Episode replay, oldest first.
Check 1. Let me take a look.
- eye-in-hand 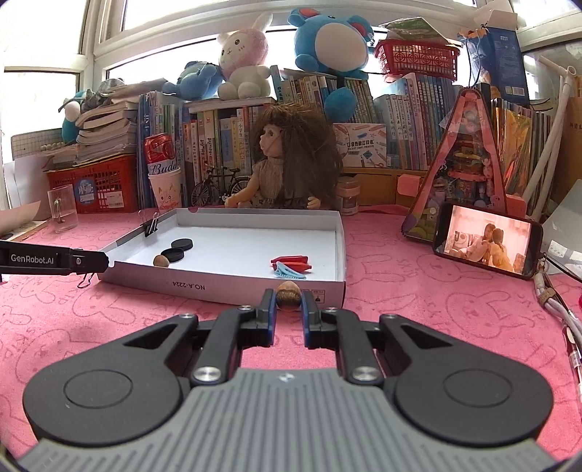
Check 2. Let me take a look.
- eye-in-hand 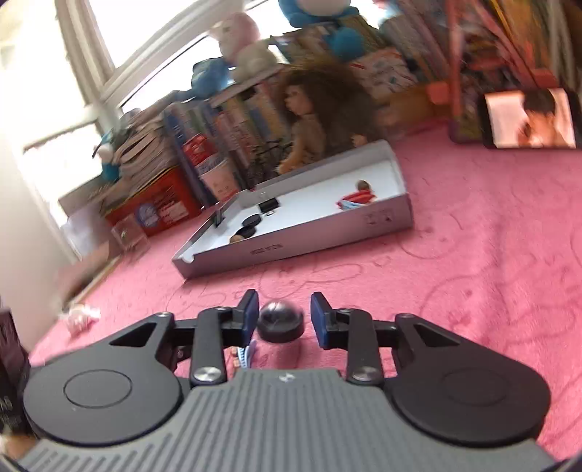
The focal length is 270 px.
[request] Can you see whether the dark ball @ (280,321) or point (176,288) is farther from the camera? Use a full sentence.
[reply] Out of the dark ball @ (280,321) and point (176,288), the one further from the camera is point (176,288).
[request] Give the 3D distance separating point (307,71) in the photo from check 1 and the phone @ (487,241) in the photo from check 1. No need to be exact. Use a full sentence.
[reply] The distance of point (307,71) in the photo from check 1 from the phone @ (487,241) in the photo from check 1 is about 53 cm.
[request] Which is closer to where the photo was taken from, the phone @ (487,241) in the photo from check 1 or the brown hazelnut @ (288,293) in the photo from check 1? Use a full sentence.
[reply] Comparing the phone @ (487,241) in the photo from check 1 and the brown hazelnut @ (288,293) in the photo from check 1, the smaller distance from the camera belongs to the brown hazelnut.
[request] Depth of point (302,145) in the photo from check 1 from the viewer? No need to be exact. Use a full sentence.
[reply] Point (302,145) in the photo from check 1 lies at roughly 45 cm from the camera.
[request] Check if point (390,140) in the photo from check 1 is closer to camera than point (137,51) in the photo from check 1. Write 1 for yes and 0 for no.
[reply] 1
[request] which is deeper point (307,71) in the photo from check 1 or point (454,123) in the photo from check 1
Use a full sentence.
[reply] Of point (307,71) in the photo from check 1 and point (454,123) in the photo from check 1, the one sitting further away is point (307,71) in the photo from check 1.
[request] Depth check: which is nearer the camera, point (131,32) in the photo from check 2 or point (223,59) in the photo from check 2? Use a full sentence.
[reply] Between point (131,32) in the photo from check 2 and point (223,59) in the photo from check 2, the one more in the foreground is point (223,59) in the photo from check 2.
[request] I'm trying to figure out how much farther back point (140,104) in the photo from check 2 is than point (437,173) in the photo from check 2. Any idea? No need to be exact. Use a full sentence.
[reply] Point (140,104) in the photo from check 2 is more remote from the camera than point (437,173) in the photo from check 2 by 55 cm.
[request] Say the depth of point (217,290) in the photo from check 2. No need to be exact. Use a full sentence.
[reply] The camera depth at point (217,290) in the photo from check 2 is 30 cm.
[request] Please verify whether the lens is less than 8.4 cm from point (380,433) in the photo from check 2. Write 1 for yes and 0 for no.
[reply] 1
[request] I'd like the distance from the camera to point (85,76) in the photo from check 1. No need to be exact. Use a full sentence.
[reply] Point (85,76) in the photo from check 1 has a depth from the camera of 69 cm.
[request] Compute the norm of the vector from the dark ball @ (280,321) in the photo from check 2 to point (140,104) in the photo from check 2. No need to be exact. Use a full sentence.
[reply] The dark ball @ (280,321) in the photo from check 2 and point (140,104) in the photo from check 2 sit about 105 cm from each other.
